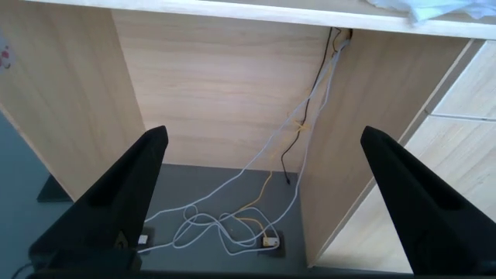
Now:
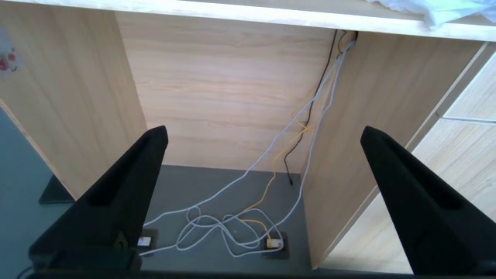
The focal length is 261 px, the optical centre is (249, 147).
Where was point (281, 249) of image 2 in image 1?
[277, 247]
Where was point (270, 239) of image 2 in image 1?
[266, 238]
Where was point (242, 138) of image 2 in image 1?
[238, 137]
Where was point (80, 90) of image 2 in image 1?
[75, 88]
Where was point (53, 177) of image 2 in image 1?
[50, 176]
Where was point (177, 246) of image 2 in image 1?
[173, 243]
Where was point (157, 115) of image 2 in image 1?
[154, 114]
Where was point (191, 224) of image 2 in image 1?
[188, 222]
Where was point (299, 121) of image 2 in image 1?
[295, 120]
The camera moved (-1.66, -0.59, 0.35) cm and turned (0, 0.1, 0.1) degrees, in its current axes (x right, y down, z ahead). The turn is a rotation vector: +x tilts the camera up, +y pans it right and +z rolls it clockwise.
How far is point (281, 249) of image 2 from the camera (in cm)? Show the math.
In image 1: (277, 247)
Lens distortion: small
Corrected for the turn = (277, 247) rotated by (0, -0.1, -0.1) degrees = (277, 247)
Parallax in x = 277 - 281 = -4 px, too small to triangulate
Depth ≈ 109.9 cm
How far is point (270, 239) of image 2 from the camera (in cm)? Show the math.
In image 1: (266, 238)
Lens distortion: small
Corrected for the turn = (266, 238) rotated by (0, -0.1, -0.1) degrees = (266, 238)
Parallax in x = 266 - 270 = -4 px, too small to triangulate
Depth ≈ 111.1 cm
